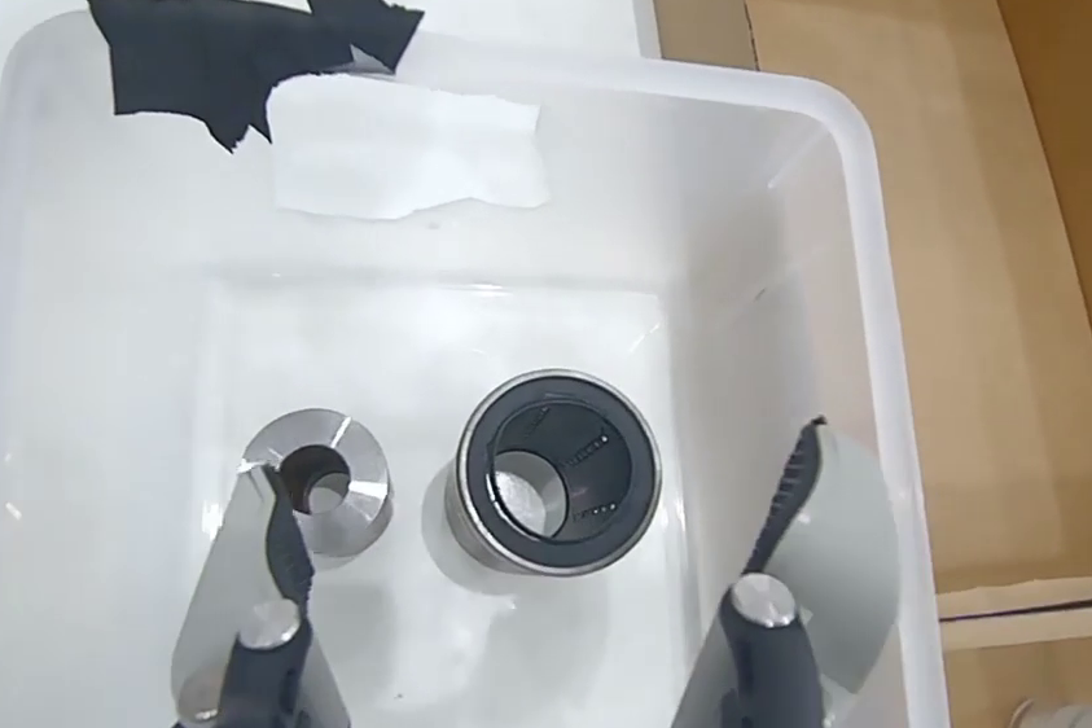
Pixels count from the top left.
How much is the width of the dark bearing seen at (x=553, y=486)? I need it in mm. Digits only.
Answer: 51
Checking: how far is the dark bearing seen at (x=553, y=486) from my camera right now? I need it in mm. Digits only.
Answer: 203
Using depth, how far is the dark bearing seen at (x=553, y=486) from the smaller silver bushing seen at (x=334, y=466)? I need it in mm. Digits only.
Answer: 71
